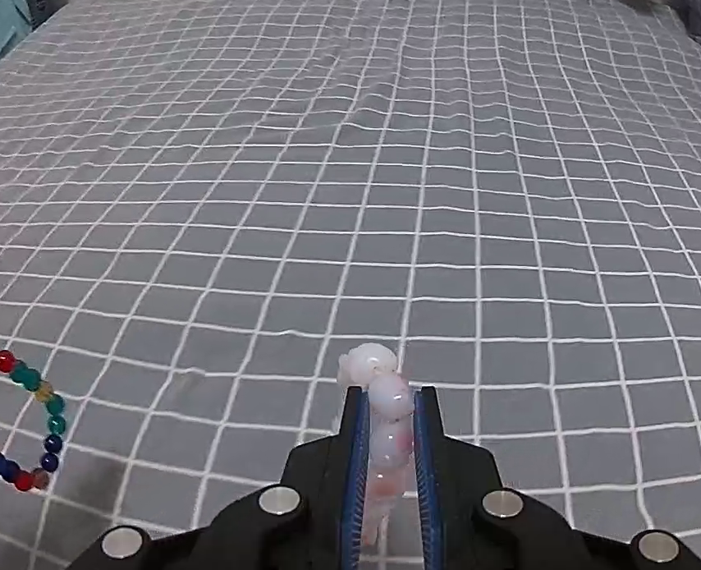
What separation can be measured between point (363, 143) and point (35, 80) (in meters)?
0.676

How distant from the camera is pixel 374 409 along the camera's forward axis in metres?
0.114

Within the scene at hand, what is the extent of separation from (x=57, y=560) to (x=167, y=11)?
3.134 ft

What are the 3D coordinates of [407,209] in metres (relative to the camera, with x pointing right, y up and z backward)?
(0.050, 0.067, -0.442)

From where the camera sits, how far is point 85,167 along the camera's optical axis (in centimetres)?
53.1

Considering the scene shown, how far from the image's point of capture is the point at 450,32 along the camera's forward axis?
0.747 m

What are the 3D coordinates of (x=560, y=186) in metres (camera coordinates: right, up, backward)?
(0.209, 0.100, -0.471)

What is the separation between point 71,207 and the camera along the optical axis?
47.1 centimetres

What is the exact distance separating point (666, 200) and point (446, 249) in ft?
0.855

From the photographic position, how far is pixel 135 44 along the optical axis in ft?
2.589

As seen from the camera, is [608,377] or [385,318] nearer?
[608,377]

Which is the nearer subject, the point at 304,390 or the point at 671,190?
the point at 304,390

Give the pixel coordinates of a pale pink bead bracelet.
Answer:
(389, 444)

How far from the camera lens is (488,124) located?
1.833 ft

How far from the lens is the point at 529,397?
293 mm

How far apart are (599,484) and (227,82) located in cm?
66.3

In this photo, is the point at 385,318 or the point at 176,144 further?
the point at 176,144

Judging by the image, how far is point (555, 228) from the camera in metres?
0.418
